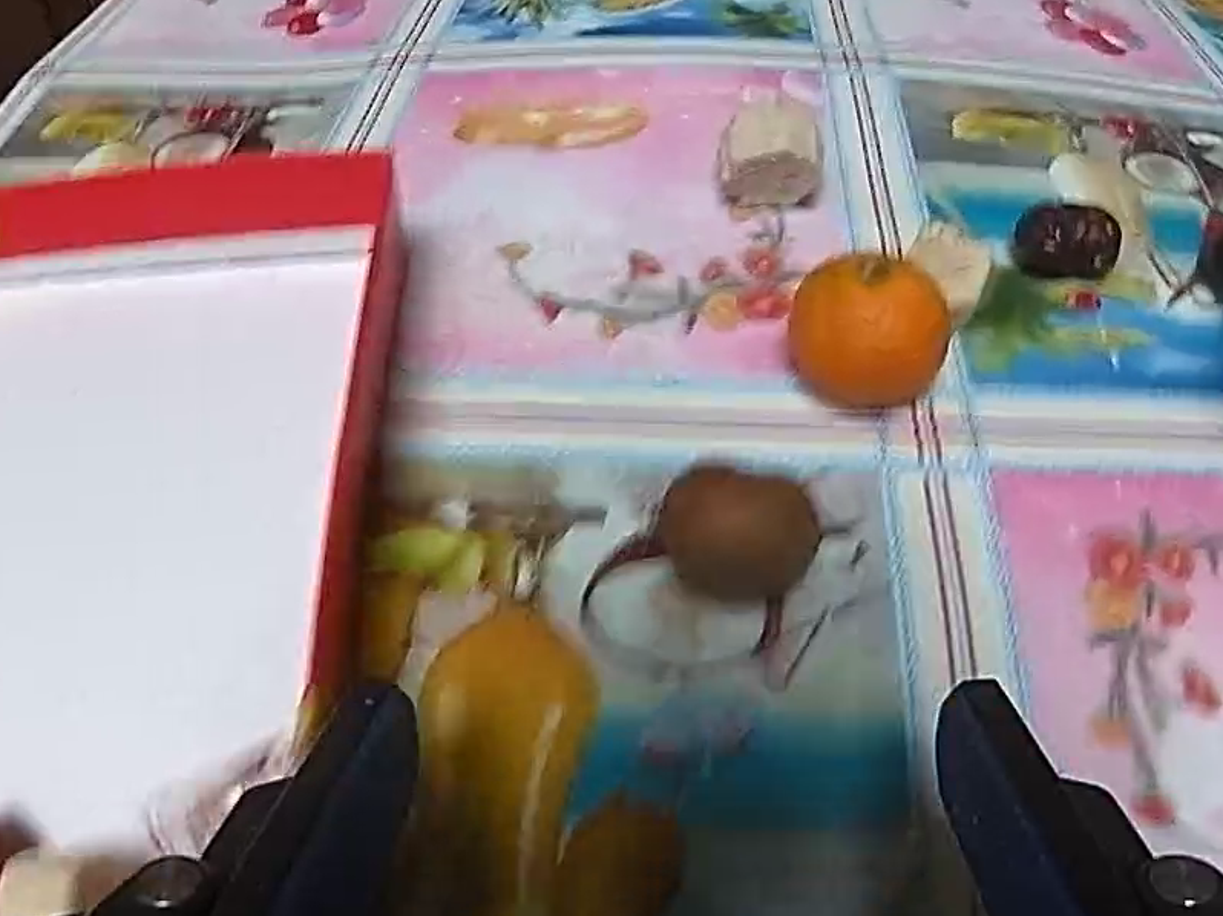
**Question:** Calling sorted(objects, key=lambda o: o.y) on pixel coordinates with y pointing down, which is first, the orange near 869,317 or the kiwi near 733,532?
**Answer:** the orange

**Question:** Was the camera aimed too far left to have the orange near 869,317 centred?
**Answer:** yes

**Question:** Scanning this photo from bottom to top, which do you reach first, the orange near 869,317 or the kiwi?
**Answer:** the kiwi

